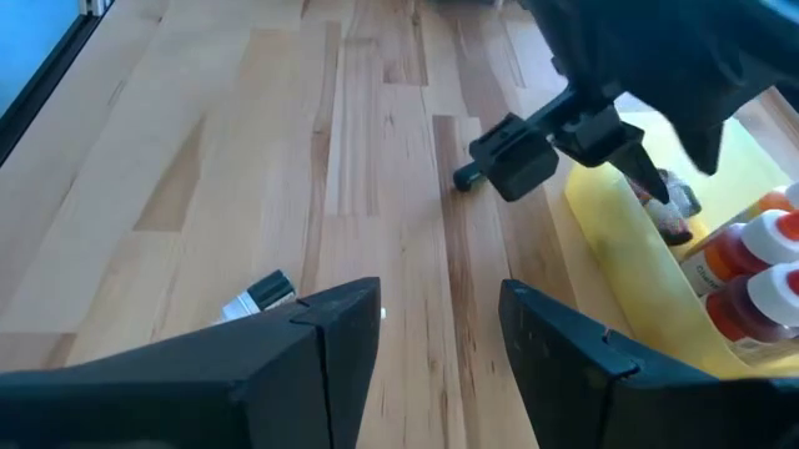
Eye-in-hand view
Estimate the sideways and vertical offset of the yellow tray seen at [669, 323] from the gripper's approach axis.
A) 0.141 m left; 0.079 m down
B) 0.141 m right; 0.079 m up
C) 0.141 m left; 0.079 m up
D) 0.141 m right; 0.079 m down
D
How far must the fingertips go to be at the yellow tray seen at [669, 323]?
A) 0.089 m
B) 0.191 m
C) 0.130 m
B
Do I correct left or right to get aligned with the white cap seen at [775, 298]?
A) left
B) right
B
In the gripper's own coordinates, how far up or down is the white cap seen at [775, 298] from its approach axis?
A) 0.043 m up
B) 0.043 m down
B
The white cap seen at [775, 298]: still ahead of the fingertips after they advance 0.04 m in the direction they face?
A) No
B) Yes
B
